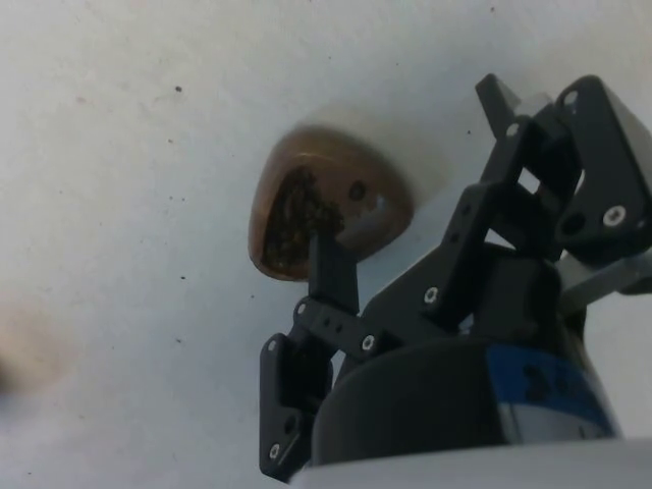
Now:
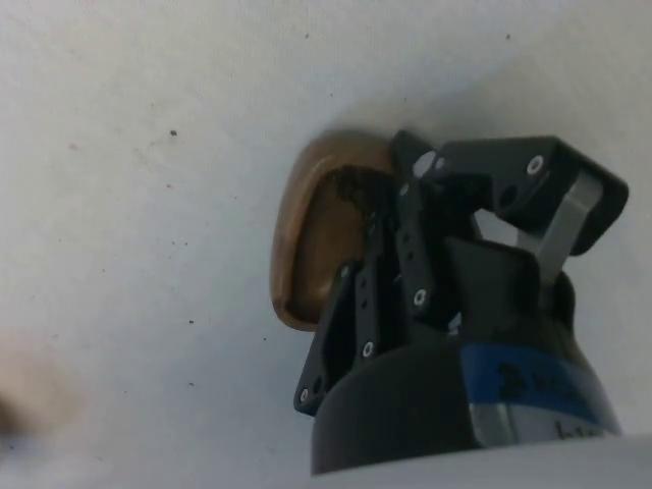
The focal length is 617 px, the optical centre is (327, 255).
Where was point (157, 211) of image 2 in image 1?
[157, 165]
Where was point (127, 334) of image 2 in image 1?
[120, 289]
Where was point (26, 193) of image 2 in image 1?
[31, 143]
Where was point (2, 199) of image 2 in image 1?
[7, 148]
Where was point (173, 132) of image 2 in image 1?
[178, 88]
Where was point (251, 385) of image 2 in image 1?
[236, 343]
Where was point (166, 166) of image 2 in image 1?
[169, 121]
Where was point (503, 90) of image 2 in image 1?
[486, 58]
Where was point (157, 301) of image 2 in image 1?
[151, 256]
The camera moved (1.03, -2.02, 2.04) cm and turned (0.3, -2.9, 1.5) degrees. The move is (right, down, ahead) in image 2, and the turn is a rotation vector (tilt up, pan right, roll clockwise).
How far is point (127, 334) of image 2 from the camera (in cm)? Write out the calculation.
Same point in image 1: (120, 289)
Lens distortion: small
Without the rotation = (120, 289) rotated by (-0.3, 2.9, -1.5) degrees = (155, 297)
Disparity in y = 297 - 334 = -37 px
Pixels from centre = 297 - 255 = 42 px
Depth = (focal length · move down - pixels from centre · move ahead) / disparity = (617 · (-2.02) - 42 · 2.04) / (-37) = (-1246.34 - 85.68) / (-37) = -1332.02 / (-37) = 36.0 cm
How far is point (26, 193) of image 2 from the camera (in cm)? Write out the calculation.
Same point in image 1: (31, 143)
Lens distortion: small
Without the rotation = (31, 143) rotated by (-0.3, 2.9, -1.5) degrees = (66, 156)
Disparity in x = 66 - 26 = 40 px
Pixels from centre = 66 - 327 = -261 px
Depth = (focal length · move right - pixels from centre · move ahead) / disparity = (617 · 1.03 - (-261) · 2.04) / 40 = (635.51 - (-532.44)) / 40 = 1167.95 / 40 = 29.2 cm
